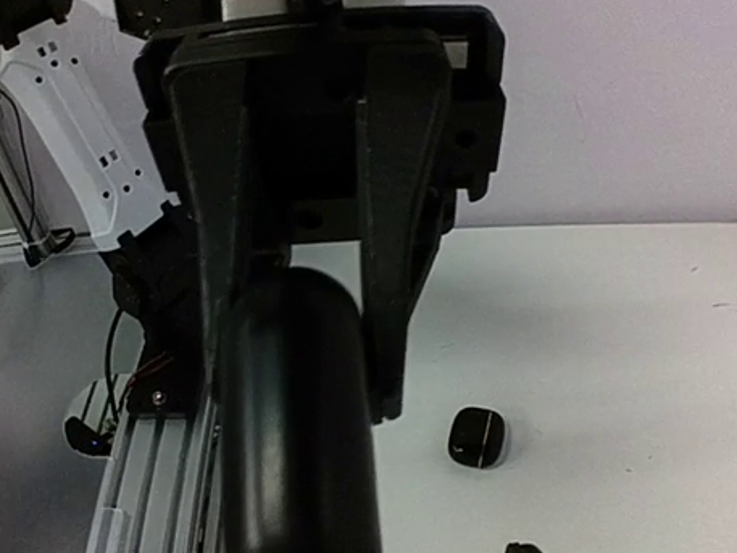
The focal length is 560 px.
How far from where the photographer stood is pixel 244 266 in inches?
4.22

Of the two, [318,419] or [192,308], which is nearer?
[318,419]

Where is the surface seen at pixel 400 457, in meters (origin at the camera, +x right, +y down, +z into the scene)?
(0.027, 0.151, 0.447)

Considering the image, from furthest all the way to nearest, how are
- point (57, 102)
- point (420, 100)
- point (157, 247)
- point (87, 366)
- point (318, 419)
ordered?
point (87, 366) → point (157, 247) → point (57, 102) → point (420, 100) → point (318, 419)

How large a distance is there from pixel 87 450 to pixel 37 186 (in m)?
0.377

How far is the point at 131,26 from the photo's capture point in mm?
236

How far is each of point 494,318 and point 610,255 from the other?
0.186 meters

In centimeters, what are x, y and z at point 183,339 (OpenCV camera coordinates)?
(-17.6, 5.9, 50.5)

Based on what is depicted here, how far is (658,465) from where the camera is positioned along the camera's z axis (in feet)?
1.370

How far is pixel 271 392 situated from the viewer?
8.2 centimetres

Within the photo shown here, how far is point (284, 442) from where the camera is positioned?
77 millimetres

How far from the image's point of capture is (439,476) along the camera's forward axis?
0.431m

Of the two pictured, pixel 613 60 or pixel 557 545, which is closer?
pixel 557 545

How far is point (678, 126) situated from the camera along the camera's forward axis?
59.3 cm

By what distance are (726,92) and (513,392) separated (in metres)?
0.457

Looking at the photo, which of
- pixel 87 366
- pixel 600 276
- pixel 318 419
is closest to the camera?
pixel 318 419

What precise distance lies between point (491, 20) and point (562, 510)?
0.385m

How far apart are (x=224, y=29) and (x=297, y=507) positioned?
4.82 inches

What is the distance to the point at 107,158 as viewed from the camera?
0.407m

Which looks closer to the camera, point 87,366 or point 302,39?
point 302,39

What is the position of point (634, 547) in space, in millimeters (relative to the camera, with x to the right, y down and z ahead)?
(211, 211, 366)

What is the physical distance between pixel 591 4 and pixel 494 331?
360mm

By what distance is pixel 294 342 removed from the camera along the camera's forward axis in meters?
0.087
